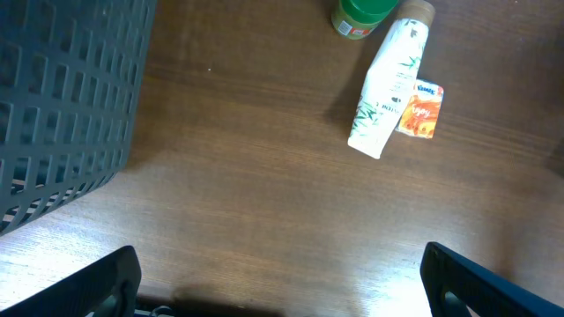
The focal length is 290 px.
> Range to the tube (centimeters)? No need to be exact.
Approximately 39 cm.
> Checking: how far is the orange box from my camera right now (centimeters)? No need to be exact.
Approximately 40 cm.
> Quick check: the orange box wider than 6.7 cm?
No.
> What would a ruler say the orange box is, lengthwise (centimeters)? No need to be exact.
Approximately 8 cm.
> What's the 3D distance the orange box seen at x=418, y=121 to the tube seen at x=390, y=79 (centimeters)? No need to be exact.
Approximately 7 cm.
